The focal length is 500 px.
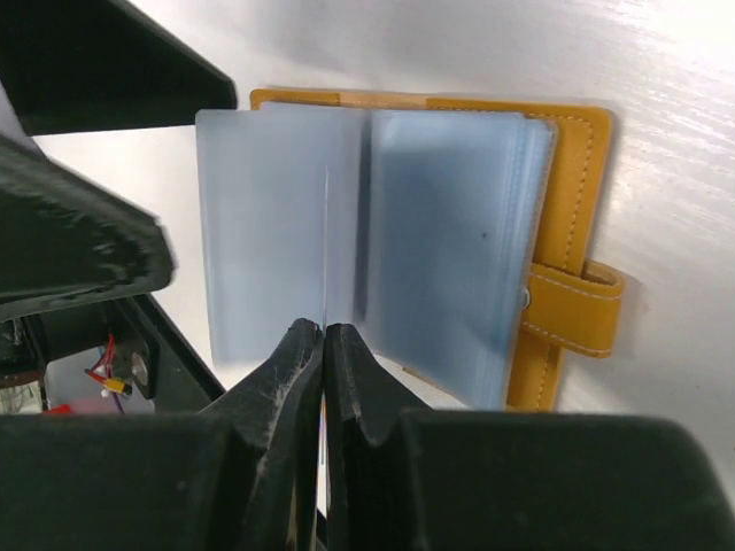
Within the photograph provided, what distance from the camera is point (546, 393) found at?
6.50 inches

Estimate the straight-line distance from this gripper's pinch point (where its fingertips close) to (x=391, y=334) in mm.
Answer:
55

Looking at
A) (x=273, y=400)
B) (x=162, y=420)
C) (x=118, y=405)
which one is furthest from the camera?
(x=118, y=405)

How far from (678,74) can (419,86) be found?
0.077 m

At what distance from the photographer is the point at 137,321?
16.33 inches

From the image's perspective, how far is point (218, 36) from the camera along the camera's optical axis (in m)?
0.244

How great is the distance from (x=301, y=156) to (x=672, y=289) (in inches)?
4.51

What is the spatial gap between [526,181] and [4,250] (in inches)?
5.08

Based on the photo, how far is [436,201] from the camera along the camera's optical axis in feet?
0.559

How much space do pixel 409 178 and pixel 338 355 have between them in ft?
0.275

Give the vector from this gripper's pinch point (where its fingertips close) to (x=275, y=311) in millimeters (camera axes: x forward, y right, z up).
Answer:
(25, -20, 5)

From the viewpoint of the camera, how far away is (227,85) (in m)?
0.164

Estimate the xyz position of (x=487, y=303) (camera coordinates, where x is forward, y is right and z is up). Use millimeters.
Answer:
(164, 39, -9)

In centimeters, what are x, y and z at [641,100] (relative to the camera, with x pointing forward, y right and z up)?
(13.0, 6.9, 4.5)

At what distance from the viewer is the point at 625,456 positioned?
0.034 metres

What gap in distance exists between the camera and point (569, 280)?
0.476 feet

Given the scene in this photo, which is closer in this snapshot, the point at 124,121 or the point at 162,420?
the point at 162,420

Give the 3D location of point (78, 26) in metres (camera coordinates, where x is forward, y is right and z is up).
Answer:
(0.146, -0.090, 0.077)

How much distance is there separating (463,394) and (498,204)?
69 mm

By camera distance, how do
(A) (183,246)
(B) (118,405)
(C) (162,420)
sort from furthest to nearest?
(B) (118,405) > (A) (183,246) > (C) (162,420)

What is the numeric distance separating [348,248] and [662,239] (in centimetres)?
9.9

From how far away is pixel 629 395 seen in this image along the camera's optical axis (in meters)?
0.151

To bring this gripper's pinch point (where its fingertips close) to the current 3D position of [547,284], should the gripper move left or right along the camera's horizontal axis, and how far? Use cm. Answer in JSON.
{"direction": "right", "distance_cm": 6.6}

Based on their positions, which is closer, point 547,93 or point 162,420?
point 162,420

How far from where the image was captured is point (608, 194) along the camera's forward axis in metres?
0.141

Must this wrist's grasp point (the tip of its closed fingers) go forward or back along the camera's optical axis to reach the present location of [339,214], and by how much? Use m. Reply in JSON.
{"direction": "forward", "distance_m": 0.027}
